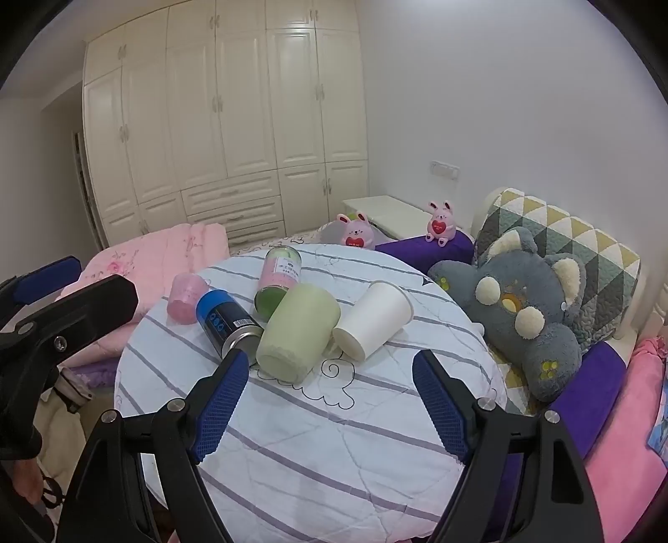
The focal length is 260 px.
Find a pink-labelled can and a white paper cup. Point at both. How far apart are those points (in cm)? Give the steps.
Pink-labelled can: at (279, 274), depth ≈ 37.1 cm
White paper cup: at (373, 319), depth ≈ 29.2 cm
Gap in the image plane ≈ 13.5 cm
Depth gap = 37.1 − 29.2 = 7.9 cm
Total distance = √(gap in the image plane² + depth gap²) = √(13.5² + 7.9²) = 15.6 cm
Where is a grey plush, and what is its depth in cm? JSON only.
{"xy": [521, 301], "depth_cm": 59.5}
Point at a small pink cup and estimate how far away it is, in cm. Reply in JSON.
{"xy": [185, 299], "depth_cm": 35.8}
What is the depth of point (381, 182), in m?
1.97
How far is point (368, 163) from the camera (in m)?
2.05
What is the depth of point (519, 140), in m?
0.74
